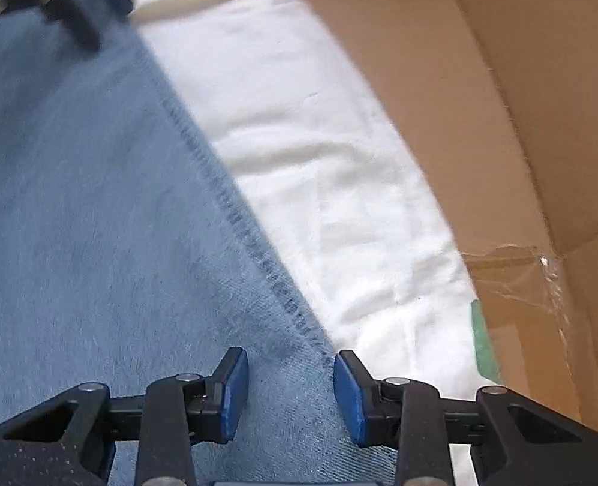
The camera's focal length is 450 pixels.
[request] how far away is the jeans at pixel (x=5, y=219) from the camera in this shot
(in mm)
[reply] I'd estimate 168 mm.
[request] Depth to the white sheet at pixel (x=304, y=99), please. (in mm)
[reply] 208 mm or so.
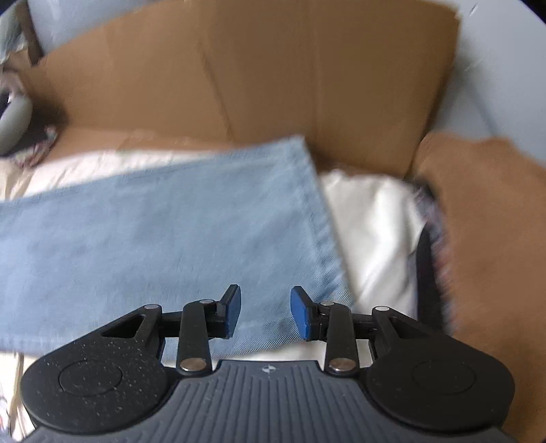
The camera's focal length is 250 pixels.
[request] how far away is the stitched hem at pixel (x=324, y=218) from the camera in this shot
(in mm)
[reply] I'd estimate 214 mm.
[request] Depth to the white sheet at pixel (x=375, y=218), please. (in mm)
[reply] 221 mm or so.
